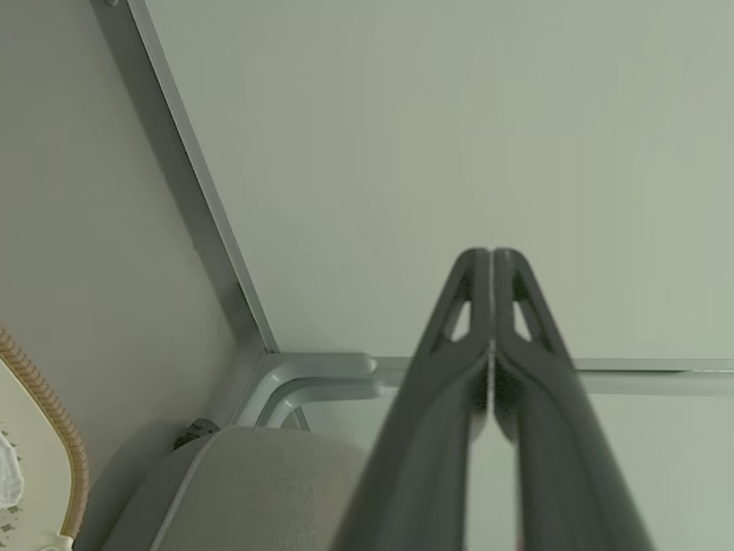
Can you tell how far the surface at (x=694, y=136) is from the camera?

59.0 cm from the camera.

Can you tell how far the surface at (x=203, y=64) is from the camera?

73.4 cm from the camera.

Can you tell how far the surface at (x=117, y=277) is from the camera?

78.5 cm from the camera.

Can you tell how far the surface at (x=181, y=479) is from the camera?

79.9 cm from the camera.

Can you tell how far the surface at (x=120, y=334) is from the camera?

78.3 cm from the camera.

